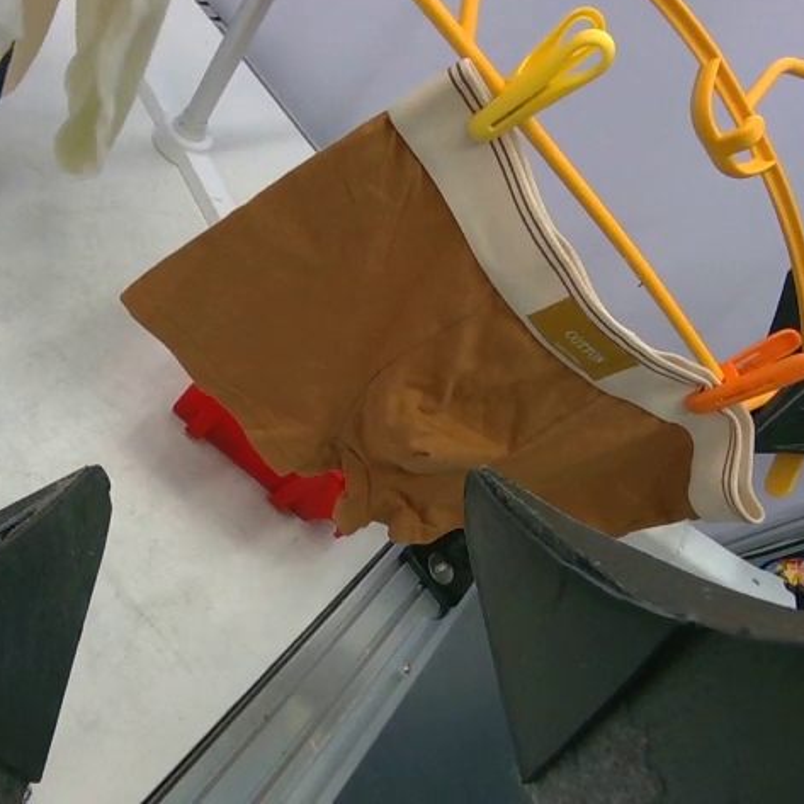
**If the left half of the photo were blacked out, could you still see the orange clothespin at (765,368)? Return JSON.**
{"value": "yes"}

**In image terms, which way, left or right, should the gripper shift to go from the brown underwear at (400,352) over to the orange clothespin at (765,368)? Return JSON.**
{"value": "right"}

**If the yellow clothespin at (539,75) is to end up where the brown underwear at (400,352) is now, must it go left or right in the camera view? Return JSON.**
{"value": "left"}

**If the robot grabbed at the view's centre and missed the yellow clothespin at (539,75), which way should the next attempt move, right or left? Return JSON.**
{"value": "right"}

